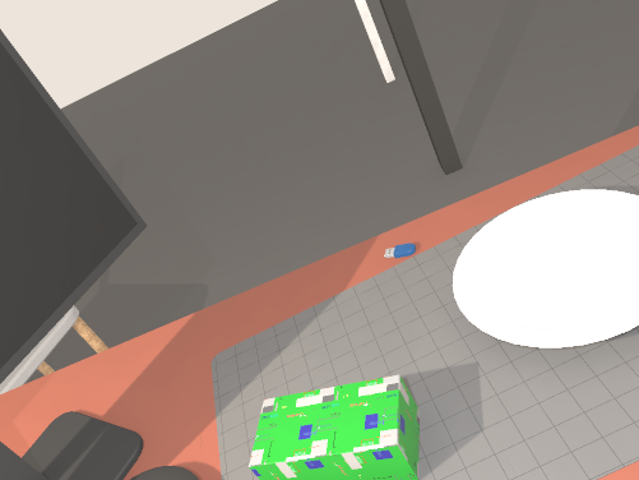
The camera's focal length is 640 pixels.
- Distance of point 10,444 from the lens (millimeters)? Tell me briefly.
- Roughly 792 millimetres.
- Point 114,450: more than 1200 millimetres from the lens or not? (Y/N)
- N
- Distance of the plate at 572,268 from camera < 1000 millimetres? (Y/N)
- Y
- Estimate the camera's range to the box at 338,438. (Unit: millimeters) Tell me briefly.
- About 515 millimetres.
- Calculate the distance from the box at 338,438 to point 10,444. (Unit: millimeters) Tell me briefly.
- Straight line: 497 millimetres.
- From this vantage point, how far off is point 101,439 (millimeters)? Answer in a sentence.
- It's roughly 710 millimetres from the lens.
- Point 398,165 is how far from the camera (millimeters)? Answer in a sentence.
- It's about 2292 millimetres away.
